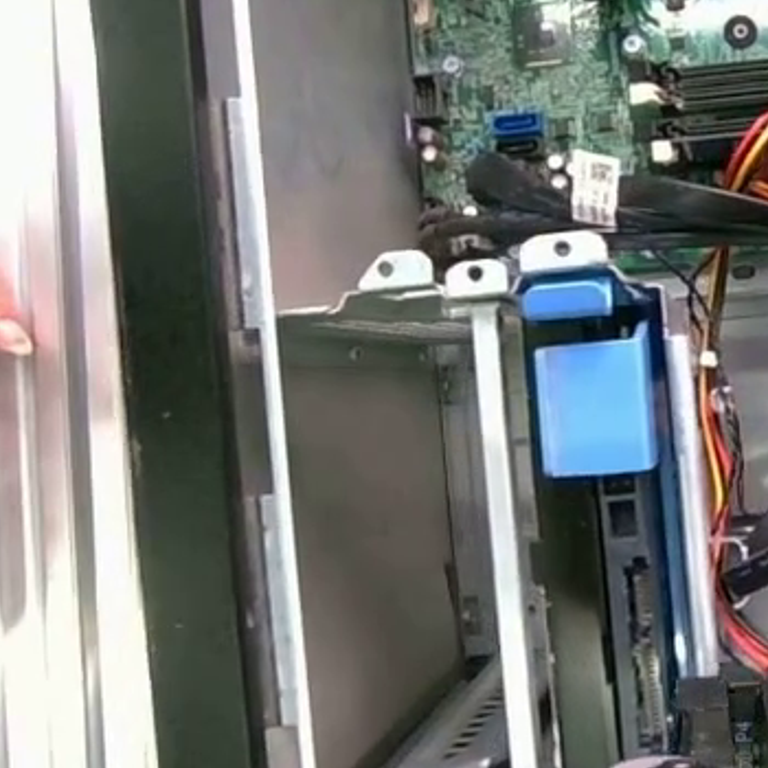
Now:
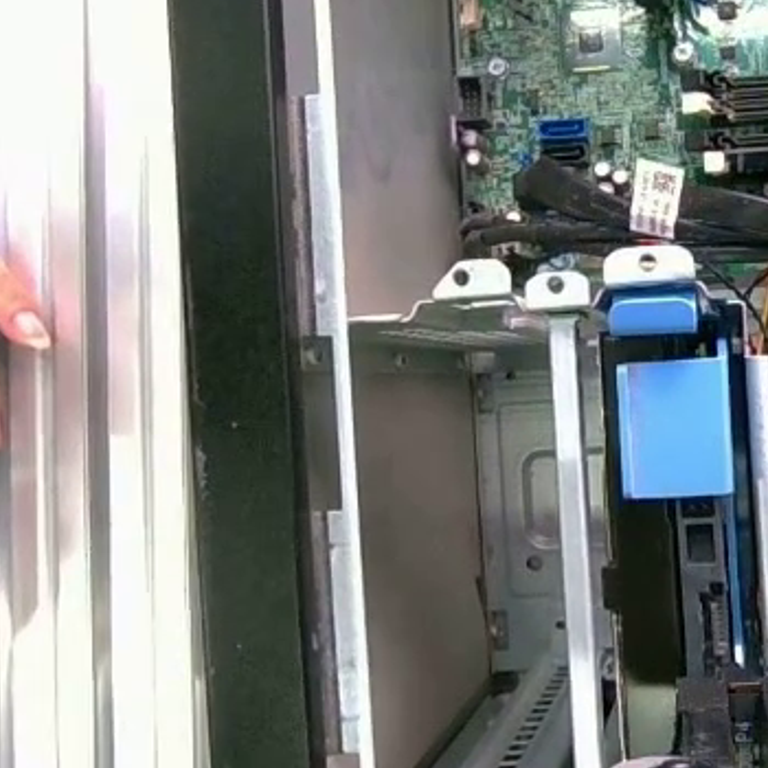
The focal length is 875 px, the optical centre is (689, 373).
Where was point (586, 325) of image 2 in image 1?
[510, 312]
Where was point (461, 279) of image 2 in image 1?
[386, 271]
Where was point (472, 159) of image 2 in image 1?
[429, 155]
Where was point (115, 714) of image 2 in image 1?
[104, 706]
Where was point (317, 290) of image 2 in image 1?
[244, 285]
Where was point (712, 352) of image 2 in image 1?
[630, 334]
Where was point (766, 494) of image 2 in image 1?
[688, 470]
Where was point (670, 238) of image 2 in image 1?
[612, 226]
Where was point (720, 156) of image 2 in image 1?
[667, 145]
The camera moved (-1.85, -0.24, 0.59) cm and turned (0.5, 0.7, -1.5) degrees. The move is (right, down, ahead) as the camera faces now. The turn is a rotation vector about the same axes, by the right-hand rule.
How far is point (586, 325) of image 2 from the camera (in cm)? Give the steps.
In image 1: (510, 312)
Lens distortion: small
With the camera's turn undone = (510, 312) rotated by (-0.5, -0.7, 1.5) degrees = (501, 315)
Parallax in x = 501 − 586 = -85 px
Pixels from centre = 501 − 689 = -188 px
Depth = (focal length × move right − pixels from centre × move ahead) ÷ parallax = (875 × (-1.85) − (-188) × 0.59) ÷ (-85) = (-1618.75 − (-110.92)) ÷ (-85) = -1507.83 ÷ (-85) = 17.7 cm
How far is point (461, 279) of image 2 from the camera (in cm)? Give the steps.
In image 1: (386, 271)
Lens distortion: small
With the camera's turn undone = (386, 271) rotated by (-0.5, -0.7, 1.5) degrees = (377, 270)
Parallax in x = 377 − 461 = -84 px
Pixels from centre = 377 − 689 = -312 px
Depth = (focal length × move right − pixels from centre × move ahead) ÷ parallax = (875 × (-1.85) − (-312) × 0.59) ÷ (-84) = (-1618.75 − (-184.08)) ÷ (-84) = -1434.67 ÷ (-84) = 17.1 cm
